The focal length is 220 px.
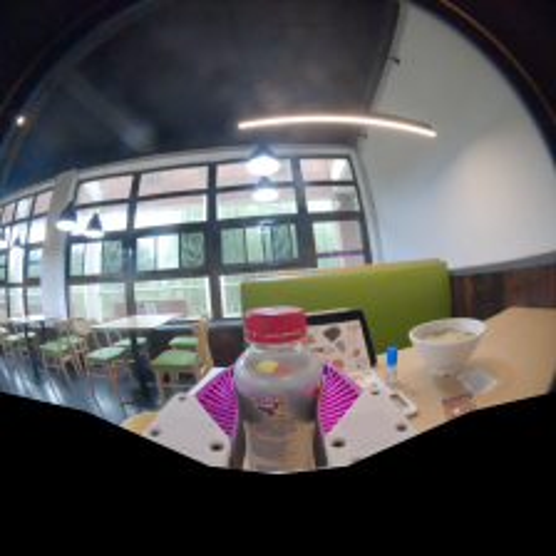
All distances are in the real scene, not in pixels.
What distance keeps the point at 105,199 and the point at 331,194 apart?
3.529m

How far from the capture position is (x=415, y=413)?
1.001ft

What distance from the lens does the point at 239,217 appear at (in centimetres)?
271.9

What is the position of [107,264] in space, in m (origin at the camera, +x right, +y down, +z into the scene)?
(-2.468, -0.179, 2.380)

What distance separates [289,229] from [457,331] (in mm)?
2478

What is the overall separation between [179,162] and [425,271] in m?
3.232

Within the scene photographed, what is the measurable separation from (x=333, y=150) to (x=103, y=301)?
4.161 metres

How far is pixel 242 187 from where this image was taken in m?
2.756

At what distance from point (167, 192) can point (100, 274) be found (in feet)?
5.161

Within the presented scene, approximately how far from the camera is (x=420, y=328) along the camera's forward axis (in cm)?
54.5

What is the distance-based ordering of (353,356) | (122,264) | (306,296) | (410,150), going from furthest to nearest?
(122,264)
(410,150)
(306,296)
(353,356)

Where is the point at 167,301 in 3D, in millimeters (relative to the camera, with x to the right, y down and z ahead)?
(-1441, 319, 2524)

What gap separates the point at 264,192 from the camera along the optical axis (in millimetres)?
2637

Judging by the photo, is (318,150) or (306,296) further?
(318,150)

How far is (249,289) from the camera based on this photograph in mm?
1183

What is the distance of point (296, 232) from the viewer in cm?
279.5

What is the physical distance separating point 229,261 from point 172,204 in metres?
1.174

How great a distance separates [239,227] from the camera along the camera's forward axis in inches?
106.47

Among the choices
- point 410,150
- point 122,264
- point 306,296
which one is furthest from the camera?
point 122,264

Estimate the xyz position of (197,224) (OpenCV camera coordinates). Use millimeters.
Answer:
(-1073, -682, 2644)

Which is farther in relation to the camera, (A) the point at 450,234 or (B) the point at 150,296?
(B) the point at 150,296

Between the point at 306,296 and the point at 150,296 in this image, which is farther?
the point at 150,296

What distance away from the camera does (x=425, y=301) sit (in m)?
1.226
